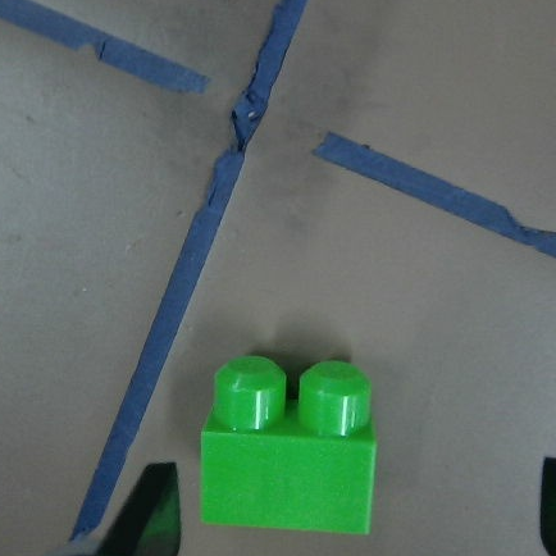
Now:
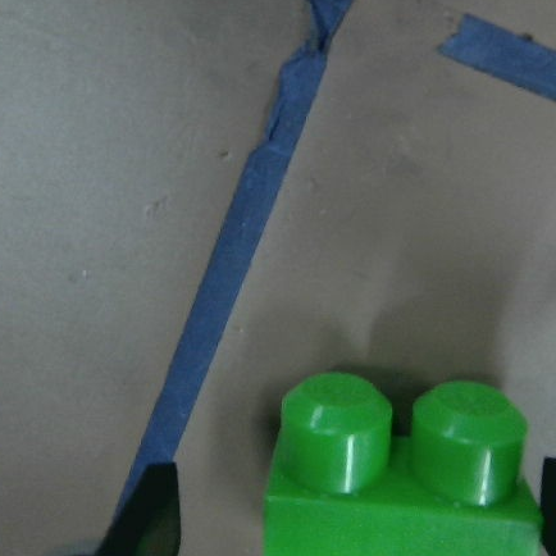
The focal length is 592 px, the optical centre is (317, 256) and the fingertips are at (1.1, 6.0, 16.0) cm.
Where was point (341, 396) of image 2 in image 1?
[254, 368]
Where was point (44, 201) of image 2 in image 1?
[58, 242]
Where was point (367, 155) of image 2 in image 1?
[270, 215]
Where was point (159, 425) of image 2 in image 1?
[133, 394]
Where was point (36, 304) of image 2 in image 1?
[50, 310]
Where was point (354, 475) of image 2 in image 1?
[261, 417]
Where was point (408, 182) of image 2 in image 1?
[296, 233]
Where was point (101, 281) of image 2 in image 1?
[96, 295]
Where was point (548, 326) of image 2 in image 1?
[386, 325]
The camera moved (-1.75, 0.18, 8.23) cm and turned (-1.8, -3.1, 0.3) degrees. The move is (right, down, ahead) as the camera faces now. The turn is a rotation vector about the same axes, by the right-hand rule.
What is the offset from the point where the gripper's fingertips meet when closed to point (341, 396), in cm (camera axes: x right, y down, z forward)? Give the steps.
In image 1: (254, 368)
Lens distortion: small
Without the rotation = (254, 368) rotated by (1.8, 3.1, -0.3) degrees = (287, 349)
Shift in x = 287 - 341 = -54 px
Pixels from centre = 287 - 317 = -30 px
Depth = (focal length * move right - pixels from centre * move ahead) / shift = (592 * (-1.75) - (-30) * 8.23) / (-54) = (-1036 - (-246.9)) / (-54) = -789.1 / (-54) = 14.6 cm
Right of the camera = (x - centre x) * depth / focal length = (341 - 317) * 14.6 / 592 = 0.6 cm
Down from the camera = (y - centre y) * depth / focal length = (396 - 256) * 14.6 / 592 = 3.5 cm
Offset = (right, down, depth) - fingertips = (0.6, 3.5, 14.6) - (1.1, 6.0, 16.0) = (-0.5, -2.5, -1.4) cm
Between the fingers? no
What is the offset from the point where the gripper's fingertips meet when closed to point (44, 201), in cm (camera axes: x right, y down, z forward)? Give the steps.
In image 1: (58, 242)
Lens distortion: small
Without the rotation = (58, 242) rotated by (1.8, 3.1, -0.3) degrees = (95, 225)
Shift in x = 95 - 44 = 51 px
Pixels from centre = 95 - 317 = -222 px
Depth = (focal length * move right - pixels from centre * move ahead) / shift = (592 * (-1.75) - (-222) * 8.23) / 51 = (-1036 - (-1827.06)) / 51 = 791.06 / 51 = 15.5 cm
Right of the camera = (x - centre x) * depth / focal length = (44 - 317) * 15.5 / 592 = -7.1 cm
Down from the camera = (y - centre y) * depth / focal length = (201 - 256) * 15.5 / 592 = -1.4 cm
Offset = (right, down, depth) - fingertips = (-7.1, -1.4, 15.5) - (1.1, 6.0, 16.0) = (-8.2, -7.4, -0.5) cm
Between the fingers? no
